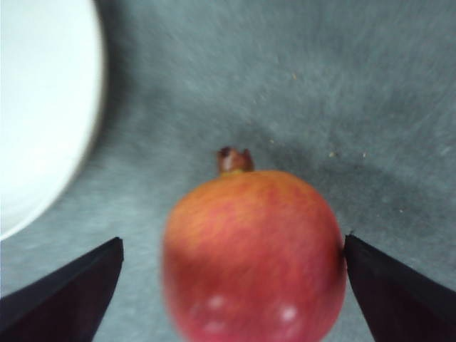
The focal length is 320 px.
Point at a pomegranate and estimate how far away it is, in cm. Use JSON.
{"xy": [254, 263], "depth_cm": 10.2}
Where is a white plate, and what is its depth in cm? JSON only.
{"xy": [53, 55], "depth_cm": 18.3}
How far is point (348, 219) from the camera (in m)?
0.166
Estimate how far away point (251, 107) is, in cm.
17.3
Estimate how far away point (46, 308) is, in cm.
7.8
